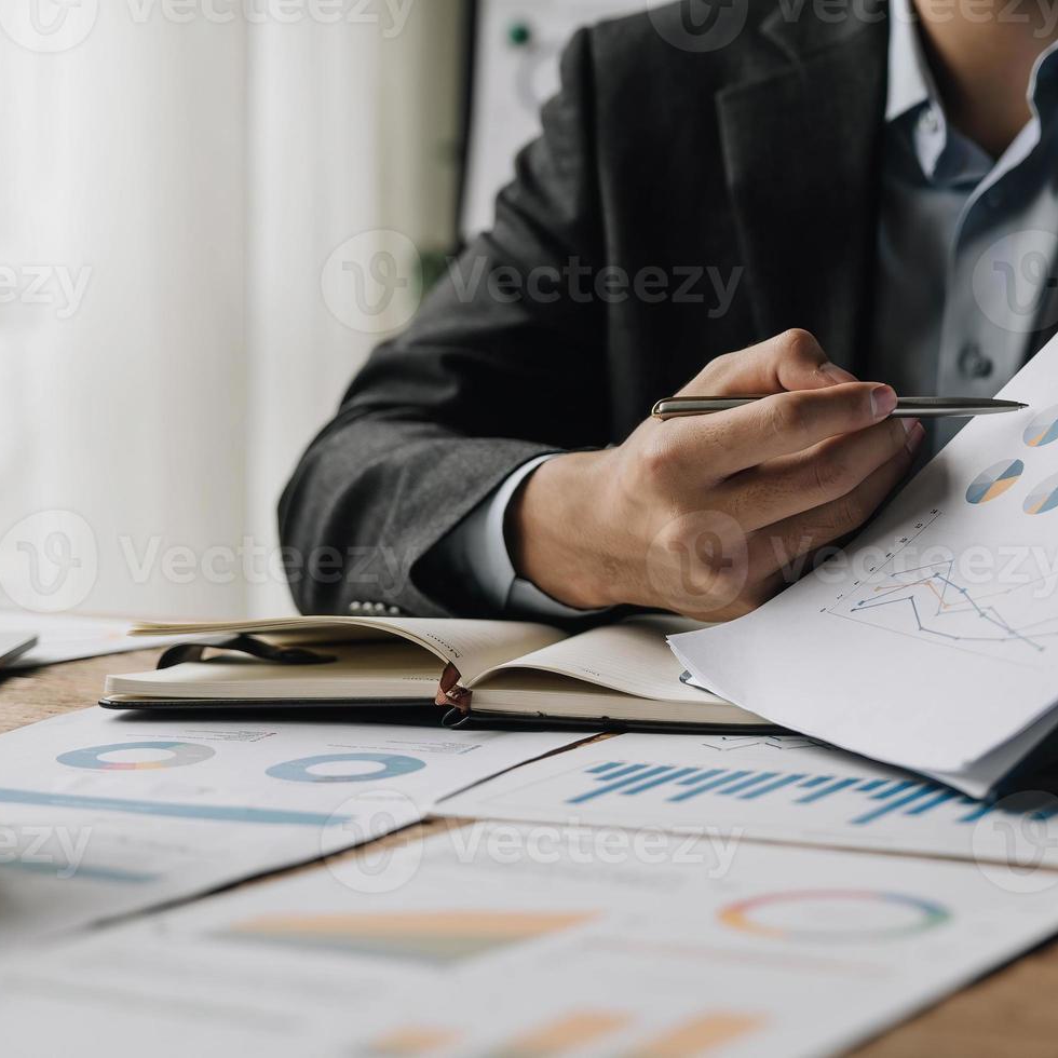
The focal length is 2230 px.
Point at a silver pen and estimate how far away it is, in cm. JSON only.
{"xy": [897, 410], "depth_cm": 81.7}
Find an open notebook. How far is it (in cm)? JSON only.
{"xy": [430, 653], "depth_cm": 89.1}
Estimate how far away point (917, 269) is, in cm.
130.0
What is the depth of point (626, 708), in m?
0.816
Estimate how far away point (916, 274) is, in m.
1.299
